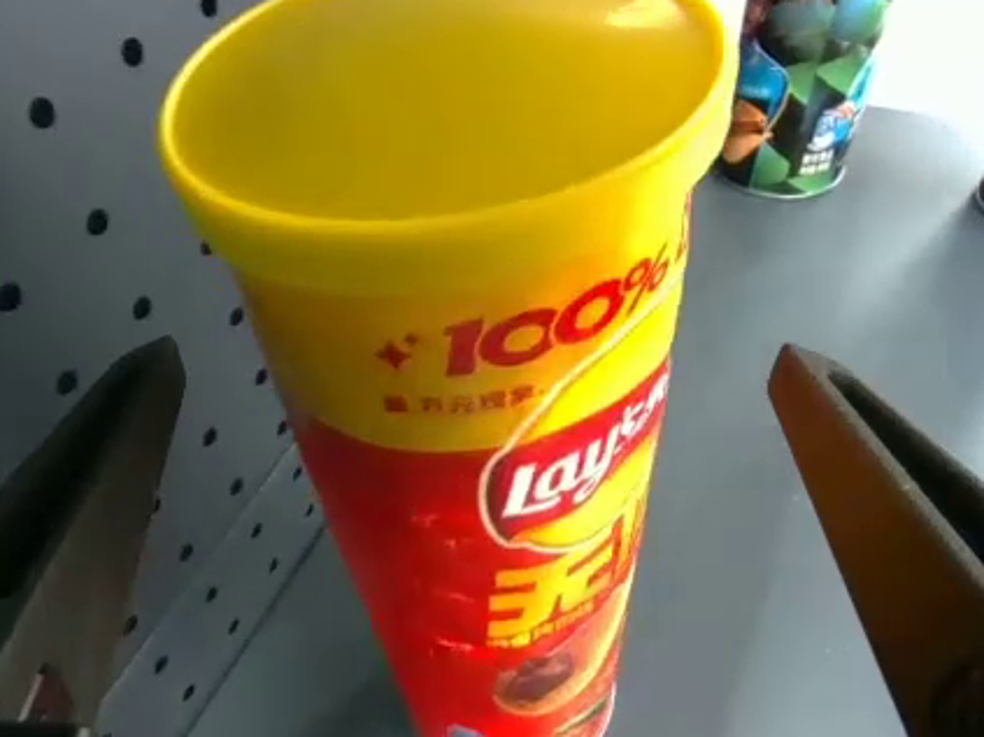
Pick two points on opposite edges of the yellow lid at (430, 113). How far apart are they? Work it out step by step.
Real size: about 6.5 cm
Edge pixels: (162, 142), (731, 82)
Size in the image = sqrt((731 - 162)^2 + (142 - 82)^2) = 572 px
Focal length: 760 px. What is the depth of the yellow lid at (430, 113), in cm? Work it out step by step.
Depth = focal length * real size / size in the image = 760 * 6.5 / 572 = 8.6 cm
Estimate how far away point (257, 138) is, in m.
0.09
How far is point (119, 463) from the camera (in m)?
0.10
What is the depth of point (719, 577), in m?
0.26
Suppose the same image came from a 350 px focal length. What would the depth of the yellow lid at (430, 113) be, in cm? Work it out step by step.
Depth = focal length * real size / size in the image = 350 * 6.5 / 572 = 4.0 cm
